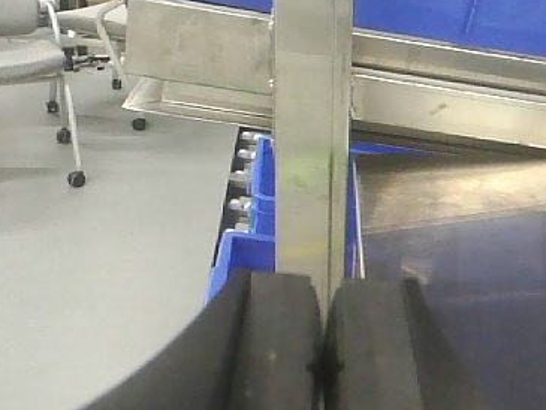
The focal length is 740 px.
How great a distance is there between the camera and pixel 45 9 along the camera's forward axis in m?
2.646

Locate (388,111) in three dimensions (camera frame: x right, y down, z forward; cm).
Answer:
(9.8, -7.9, 62.3)

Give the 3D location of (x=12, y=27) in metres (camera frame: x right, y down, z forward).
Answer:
(-0.864, -0.591, 2.485)

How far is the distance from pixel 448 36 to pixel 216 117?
26.2cm

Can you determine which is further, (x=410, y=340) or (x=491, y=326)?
(x=491, y=326)

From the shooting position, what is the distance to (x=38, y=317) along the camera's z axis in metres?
1.722

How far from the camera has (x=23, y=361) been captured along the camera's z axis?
5.165ft

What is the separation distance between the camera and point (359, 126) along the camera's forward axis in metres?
0.657

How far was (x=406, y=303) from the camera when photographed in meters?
0.107

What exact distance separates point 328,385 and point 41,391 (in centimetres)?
150.7

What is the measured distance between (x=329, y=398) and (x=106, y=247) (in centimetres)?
198.4

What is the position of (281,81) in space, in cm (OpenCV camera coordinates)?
(0.7, -9.3, 55.3)

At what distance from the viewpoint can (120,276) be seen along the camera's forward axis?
6.195 feet

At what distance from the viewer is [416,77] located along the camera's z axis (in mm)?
643

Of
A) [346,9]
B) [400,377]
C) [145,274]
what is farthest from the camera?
[145,274]

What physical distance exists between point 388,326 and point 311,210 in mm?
474

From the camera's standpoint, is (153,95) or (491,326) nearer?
(491,326)

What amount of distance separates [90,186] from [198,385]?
2.383m

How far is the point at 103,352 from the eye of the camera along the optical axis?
1.602 m

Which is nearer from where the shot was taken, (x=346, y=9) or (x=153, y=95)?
(x=346, y=9)

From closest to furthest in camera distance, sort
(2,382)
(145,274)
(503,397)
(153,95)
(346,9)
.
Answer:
(503,397)
(346,9)
(153,95)
(2,382)
(145,274)

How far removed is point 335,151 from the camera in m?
0.569

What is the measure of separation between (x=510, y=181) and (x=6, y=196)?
1.998 metres
